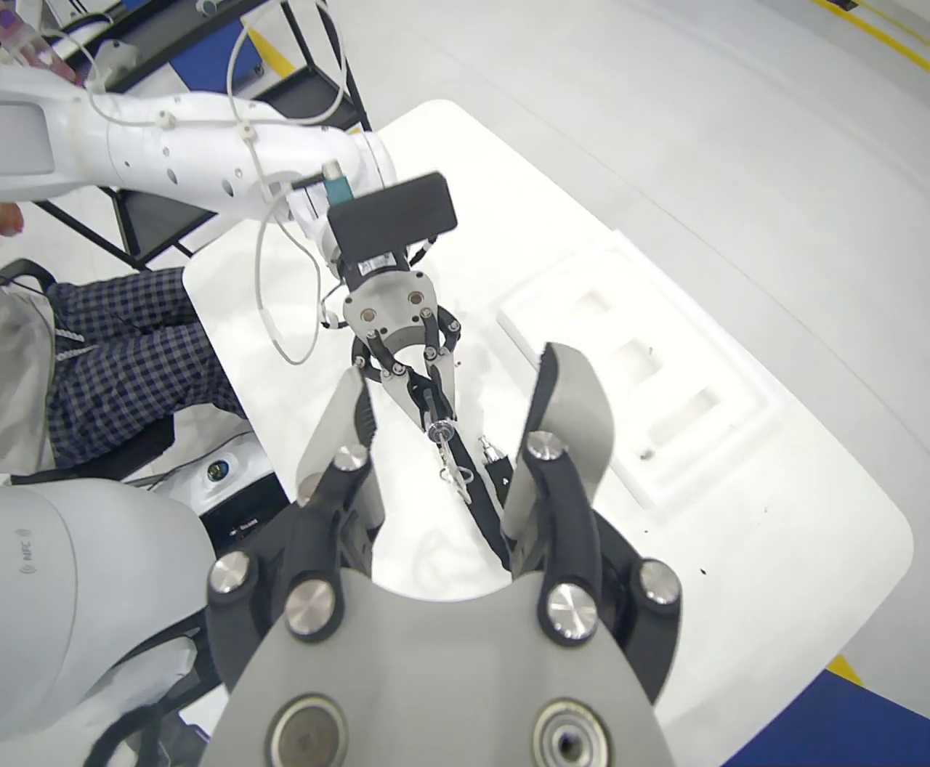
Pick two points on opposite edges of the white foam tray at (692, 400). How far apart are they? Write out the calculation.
Physical span ~ 33.5 cm
Edge pixels: (565, 260), (729, 471)
Apparent span = sqrt((729 - 565)**2 + (471 - 260)**2) = 267 px
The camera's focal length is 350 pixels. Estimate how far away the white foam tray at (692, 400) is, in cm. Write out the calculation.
Distance from the camera = focal length * physical span / apparent span = 350 * 33.5 / 267 = 43.9 cm
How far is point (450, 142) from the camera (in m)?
0.610
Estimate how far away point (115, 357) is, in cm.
62.2
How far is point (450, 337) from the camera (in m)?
0.276
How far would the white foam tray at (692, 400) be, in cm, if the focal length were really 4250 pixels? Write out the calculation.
Distance from the camera = focal length * physical span / apparent span = 4250 * 33.5 / 267 = 533.2 cm
